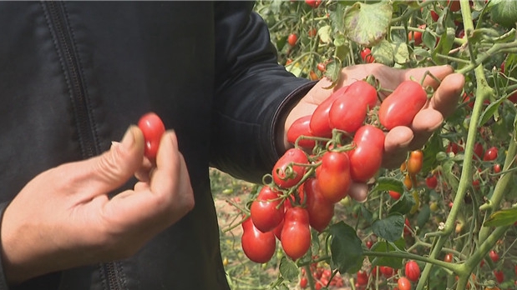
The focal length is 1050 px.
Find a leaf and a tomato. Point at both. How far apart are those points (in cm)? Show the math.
Leaf: pixel (509, 216), depth ≈ 74.1 cm
Tomato: pixel (367, 152), depth ≈ 72.6 cm
Difference in the image plane ≈ 11.1 cm
Depth difference = 74.1 - 72.6 = 1.5 cm
Distance = √(difference in the image plane² + depth difference²) = √(11.1² + 1.5²) = 11.2 cm
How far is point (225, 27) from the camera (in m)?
0.917
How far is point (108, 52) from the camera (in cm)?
80.6
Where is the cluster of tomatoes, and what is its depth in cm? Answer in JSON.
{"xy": [326, 164], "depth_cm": 72.3}
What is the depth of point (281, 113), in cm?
86.9
